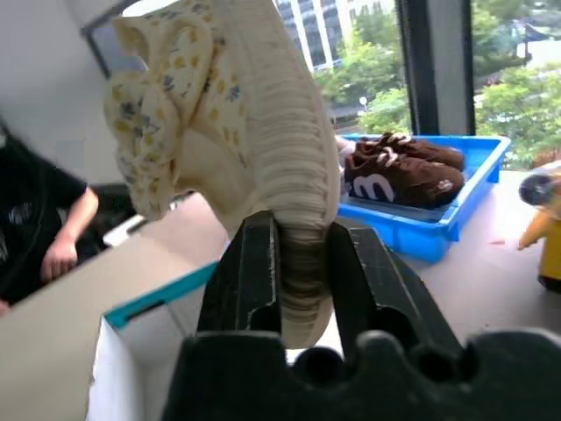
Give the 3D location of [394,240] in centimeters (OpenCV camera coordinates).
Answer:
(15.6, 4.0, 45.7)

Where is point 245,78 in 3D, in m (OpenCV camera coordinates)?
(-0.010, -0.043, 0.113)

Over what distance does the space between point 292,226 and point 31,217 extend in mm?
1134

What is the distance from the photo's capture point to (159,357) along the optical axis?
15.61 inches

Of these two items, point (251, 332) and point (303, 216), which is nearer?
point (251, 332)

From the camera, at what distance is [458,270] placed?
402mm

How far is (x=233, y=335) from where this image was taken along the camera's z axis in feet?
0.20

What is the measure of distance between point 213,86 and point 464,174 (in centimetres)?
53.3

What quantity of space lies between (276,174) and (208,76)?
0.202 feet

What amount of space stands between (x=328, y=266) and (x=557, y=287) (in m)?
0.36

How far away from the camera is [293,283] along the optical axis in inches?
3.79

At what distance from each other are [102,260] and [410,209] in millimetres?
649

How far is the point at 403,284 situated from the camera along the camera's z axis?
69mm

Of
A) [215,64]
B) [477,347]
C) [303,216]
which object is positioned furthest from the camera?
[215,64]

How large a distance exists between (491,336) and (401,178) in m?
0.47

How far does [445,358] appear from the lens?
0.06 meters

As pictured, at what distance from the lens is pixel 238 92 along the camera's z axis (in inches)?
4.63

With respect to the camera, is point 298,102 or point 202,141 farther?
point 202,141

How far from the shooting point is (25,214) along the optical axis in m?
0.98

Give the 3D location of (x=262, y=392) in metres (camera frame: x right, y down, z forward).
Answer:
(-0.002, 0.027, 0.052)

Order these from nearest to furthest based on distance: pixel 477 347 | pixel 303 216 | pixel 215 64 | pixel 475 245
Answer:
pixel 477 347 < pixel 303 216 < pixel 215 64 < pixel 475 245

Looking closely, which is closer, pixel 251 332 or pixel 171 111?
pixel 251 332

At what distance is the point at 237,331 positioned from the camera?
2.61 inches
